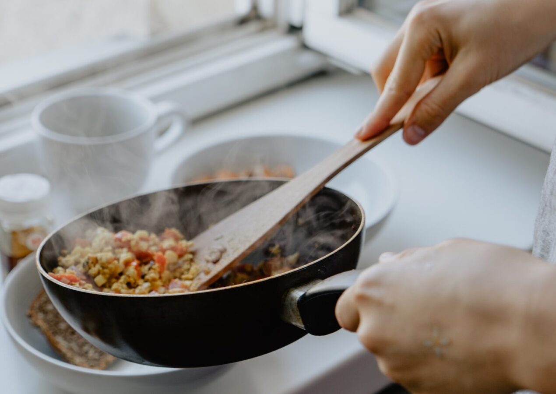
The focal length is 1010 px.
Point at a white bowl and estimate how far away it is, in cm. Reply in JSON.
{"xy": [300, 159], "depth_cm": 96.0}
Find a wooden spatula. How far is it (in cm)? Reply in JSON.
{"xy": [280, 204], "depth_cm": 75.0}
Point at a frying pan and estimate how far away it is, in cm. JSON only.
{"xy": [214, 307], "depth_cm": 63.8}
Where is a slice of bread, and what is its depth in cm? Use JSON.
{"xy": [66, 335], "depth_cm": 76.9}
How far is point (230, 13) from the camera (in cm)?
114.2
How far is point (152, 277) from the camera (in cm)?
73.8
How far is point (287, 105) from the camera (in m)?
1.118
